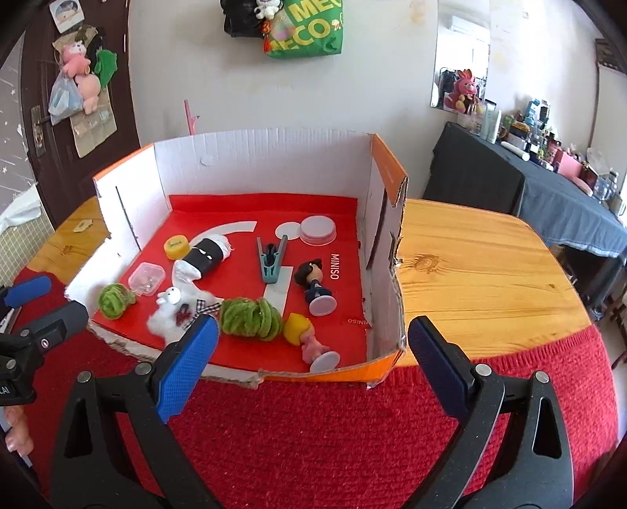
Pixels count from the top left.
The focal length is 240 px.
camera-to-spot at (x=243, y=185) distance: 283 mm
farthest of the spot at (x=446, y=398) and the spot at (x=232, y=179): The spot at (x=232, y=179)
the spot at (x=316, y=175) vs the spot at (x=437, y=194) farther: The spot at (x=437, y=194)
depth to the spot at (x=115, y=151): 1024 mm
